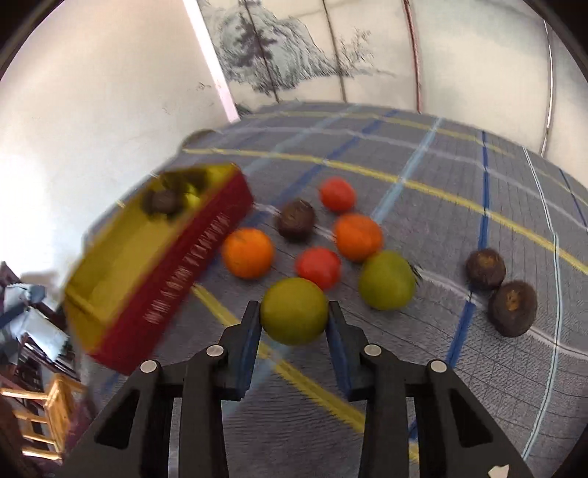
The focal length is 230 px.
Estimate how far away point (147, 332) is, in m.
0.148
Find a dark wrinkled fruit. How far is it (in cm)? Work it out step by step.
Pixel: (294, 223)
Edges: (286, 239), (308, 202)
Apparent size = √((308 − 286)² + (239 − 202)²) = 43 px
Physical size ≈ 3.7 cm
Distance from the camera = focal length × physical size ÷ apparent size = 230 × 3.7 ÷ 43 = 19.8 cm
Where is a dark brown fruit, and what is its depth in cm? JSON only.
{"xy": [484, 264], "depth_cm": 11.6}
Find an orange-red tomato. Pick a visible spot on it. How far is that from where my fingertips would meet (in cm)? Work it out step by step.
Where the fingertips would meet: at (293, 312), depth ≈ 12.9 cm
Orange-red tomato: at (317, 264), depth ≈ 14.7 cm
Ahead = object depth − fingertip depth = 14.7 − 12.9 = 1.8 cm
Right of the fingertips ≈ 1.5 cm
Down from the fingertips ≈ -2.7 cm
Total distance = √(ahead² + right² + down²) = √(1.8² + 1.5² + (-2.7)²) = 3.6 cm
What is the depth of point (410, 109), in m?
0.652
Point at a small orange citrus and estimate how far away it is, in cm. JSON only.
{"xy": [248, 251], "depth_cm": 16.6}
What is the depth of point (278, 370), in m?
0.129
